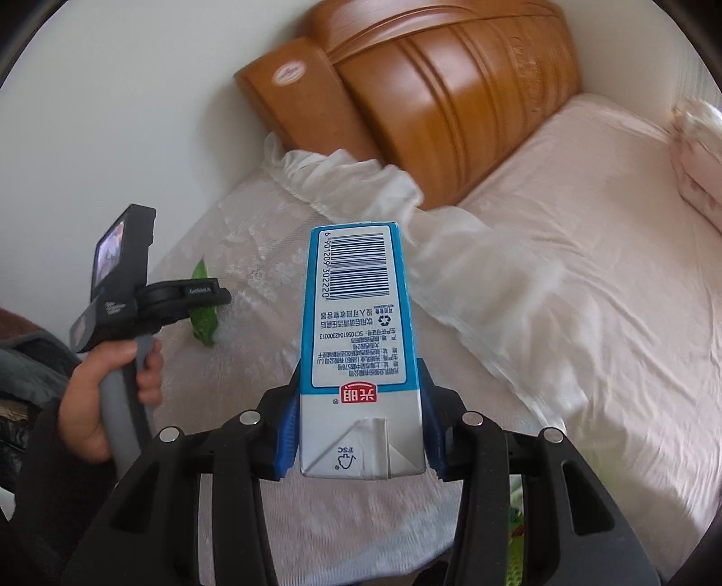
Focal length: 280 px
1. For this image, is the camera closer to point (x=361, y=358) or not, when compared with point (x=496, y=356)? Return JSON.
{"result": true}
2. In three-dimensional space, how far apart are point (x=423, y=457) and point (x=143, y=305) (cm)? A rough figure will do. Return JSON.
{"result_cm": 19}
3. So how far away from us is point (x=242, y=138) in this picture (cm)? A rough figure will do. Return JSON.
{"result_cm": 44}
4. Which is the more distant of point (x=423, y=457) and point (x=192, y=359)? Return JSON.
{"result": "point (x=192, y=359)"}
5. distance from camera to point (x=394, y=224) (cm)? A rough figure will do. Return JSON.
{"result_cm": 13}
6. the camera and point (x=143, y=305) less than 30 cm apart? Return JSON.
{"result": true}
